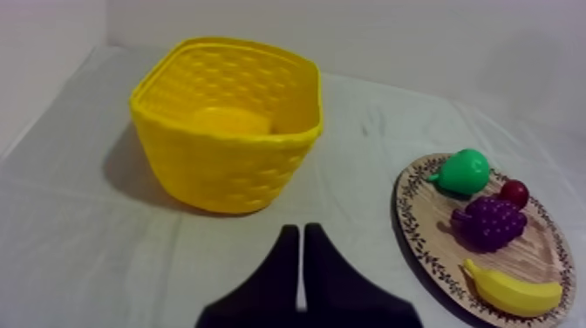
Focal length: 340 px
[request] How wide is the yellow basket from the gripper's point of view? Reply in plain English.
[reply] I'd estimate 17.6 centimeters.
